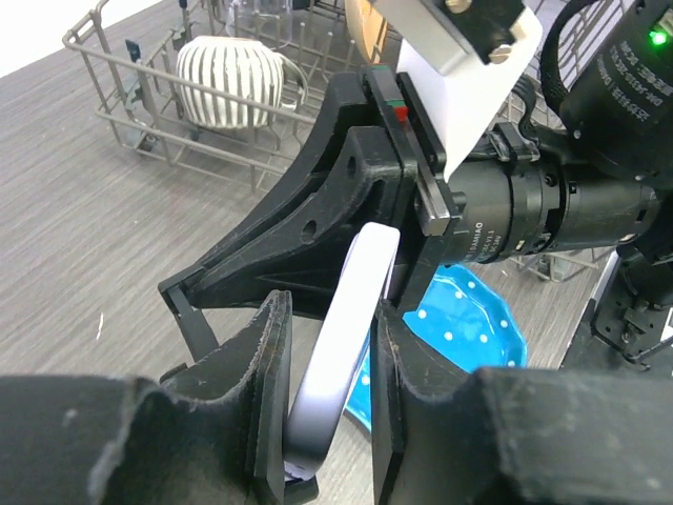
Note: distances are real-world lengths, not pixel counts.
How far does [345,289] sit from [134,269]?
0.352 m

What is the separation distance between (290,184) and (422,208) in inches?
2.67

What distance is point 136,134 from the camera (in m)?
0.471

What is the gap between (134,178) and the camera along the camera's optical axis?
44.9cm

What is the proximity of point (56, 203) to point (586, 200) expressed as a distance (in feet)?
1.531

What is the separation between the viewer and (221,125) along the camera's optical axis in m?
0.390

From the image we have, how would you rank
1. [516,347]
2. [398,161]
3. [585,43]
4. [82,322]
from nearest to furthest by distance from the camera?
[398,161]
[82,322]
[516,347]
[585,43]

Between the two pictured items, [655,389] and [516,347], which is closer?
[655,389]

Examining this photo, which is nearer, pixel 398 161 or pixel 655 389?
pixel 655 389

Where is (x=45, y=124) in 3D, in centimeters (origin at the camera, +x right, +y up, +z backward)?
(-33.1, 14.7, -46.3)

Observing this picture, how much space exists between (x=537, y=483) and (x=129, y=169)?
49.9 centimetres

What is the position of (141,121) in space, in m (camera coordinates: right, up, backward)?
(-0.220, 0.150, -0.460)

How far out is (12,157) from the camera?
437 millimetres

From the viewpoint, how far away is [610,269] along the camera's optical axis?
1.618 ft

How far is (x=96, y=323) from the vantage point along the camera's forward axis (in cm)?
37.3

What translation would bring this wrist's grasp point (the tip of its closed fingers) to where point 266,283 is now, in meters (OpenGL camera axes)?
(-0.029, 0.005, -0.039)

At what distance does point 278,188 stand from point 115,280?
0.939ft

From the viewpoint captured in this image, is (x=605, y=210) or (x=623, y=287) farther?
(x=623, y=287)

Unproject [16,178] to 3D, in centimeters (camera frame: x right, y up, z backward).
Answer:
(-33.6, 8.0, -42.6)

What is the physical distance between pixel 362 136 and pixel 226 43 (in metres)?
0.302

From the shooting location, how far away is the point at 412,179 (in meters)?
0.131

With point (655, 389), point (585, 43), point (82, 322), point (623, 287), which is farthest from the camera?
point (585, 43)

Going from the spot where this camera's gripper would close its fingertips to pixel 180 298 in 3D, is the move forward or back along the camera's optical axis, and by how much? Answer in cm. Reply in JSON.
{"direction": "forward", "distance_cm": 3.6}

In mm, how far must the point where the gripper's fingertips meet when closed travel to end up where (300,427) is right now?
57

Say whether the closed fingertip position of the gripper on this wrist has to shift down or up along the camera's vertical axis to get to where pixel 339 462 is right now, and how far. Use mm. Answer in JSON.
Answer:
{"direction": "down", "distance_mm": 159}

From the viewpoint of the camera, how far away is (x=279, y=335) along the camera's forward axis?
0.105 metres

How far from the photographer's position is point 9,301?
0.369m
